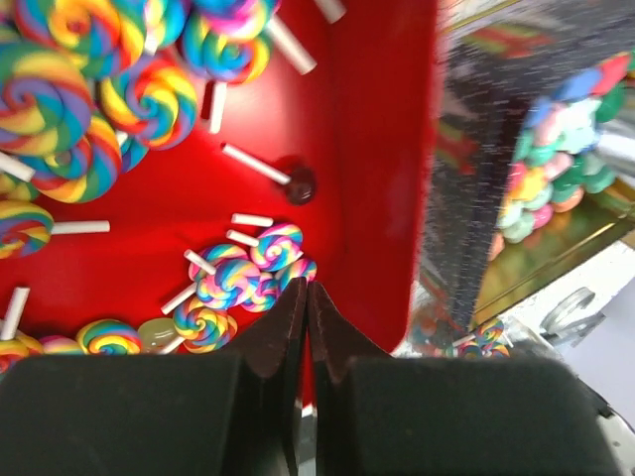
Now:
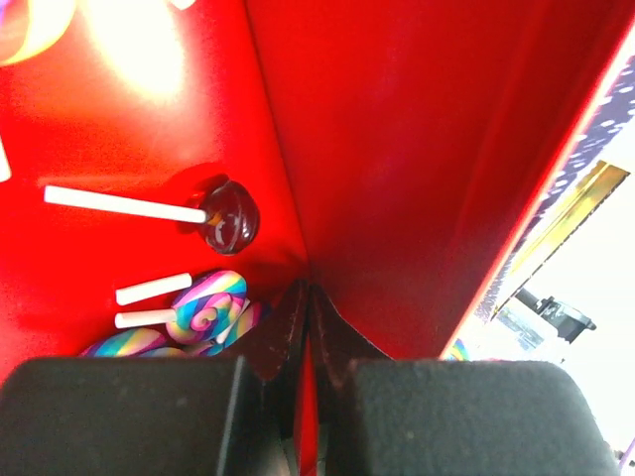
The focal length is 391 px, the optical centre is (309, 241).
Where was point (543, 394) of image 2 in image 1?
on the gripper
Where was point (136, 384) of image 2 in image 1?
on the gripper
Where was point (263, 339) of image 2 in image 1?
on the gripper
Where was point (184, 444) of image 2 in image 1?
on the gripper
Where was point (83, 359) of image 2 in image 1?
on the gripper
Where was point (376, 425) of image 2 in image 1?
on the gripper
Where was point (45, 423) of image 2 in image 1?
on the gripper
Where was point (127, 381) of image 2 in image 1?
on the gripper
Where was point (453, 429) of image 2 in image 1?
on the gripper
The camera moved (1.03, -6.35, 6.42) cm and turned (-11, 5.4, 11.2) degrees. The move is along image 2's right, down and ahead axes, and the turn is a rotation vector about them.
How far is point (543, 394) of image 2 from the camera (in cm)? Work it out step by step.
Match in image 1: it moves with the camera, so can't triangulate
Estimated depth ≈ 3.2 cm
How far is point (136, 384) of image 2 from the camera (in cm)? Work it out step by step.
Match in image 1: it moves with the camera, so can't triangulate
Estimated depth ≈ 3.2 cm
